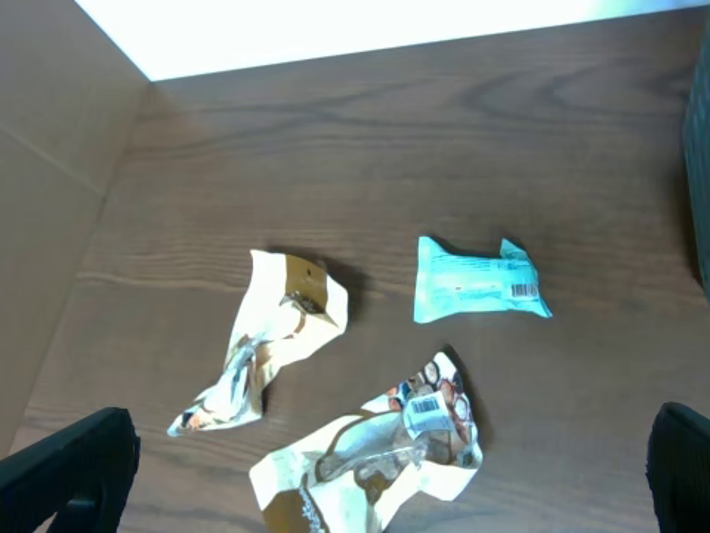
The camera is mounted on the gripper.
What is the Euclidean distance from the gripper fingertips to the teal packet at pixel x=463, y=283? Tell me briefly.
Something like 0.360 m.

Estimate the distance between the camera and the tan packet at pixel x=292, y=311. Tell me briefly.
Approximately 0.476 m.

Estimate the straight-line distance from the gripper tips to the barcode at pixel x=518, y=289. Tell me briefly.
Estimated at 0.361 m.

How far does the tan packet at pixel x=292, y=311 sit to either side of the jaws? Tell me briefly.
0.070 m to the left or so.

